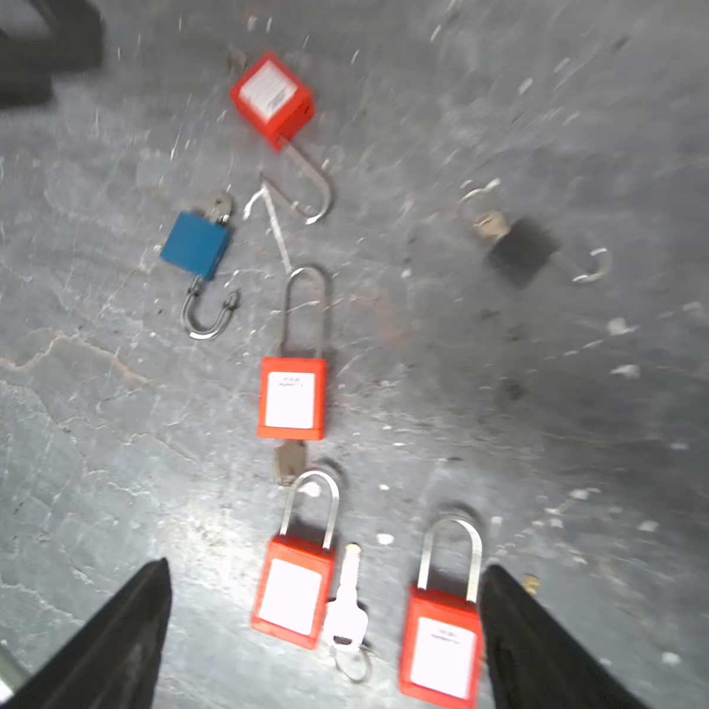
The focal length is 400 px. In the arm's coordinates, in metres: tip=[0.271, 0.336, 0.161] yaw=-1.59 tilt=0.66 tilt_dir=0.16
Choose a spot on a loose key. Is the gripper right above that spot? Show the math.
Loose key: at (347, 607)
Where the gripper would land: (354, 492)
Offset right in the picture ≈ -0.006 m
Offset up in the picture ≈ -0.061 m
Picture right, in the arm's axes = (cos(yaw), sin(yaw)) = (cos(-1.59), sin(-1.59)) = (-0.019, -1.000)
Picture up, in the arm's axes = (-sin(yaw), cos(yaw)) = (1.000, -0.019)
Move = offset right · picture right + offset up · picture up = -0.006 · (-0.019, -1.000) + (-0.061) · (1.000, -0.019) = (-0.061, 0.007) m
Goal = tip + move = (0.271, 0.336) + (-0.061, 0.007) = (0.210, 0.343) m
Distance to move = √((-0.061)² + 0.007²) = 0.061 m
Lined up (within 0.02 m)? 0.061 ≥ 0.02, so no
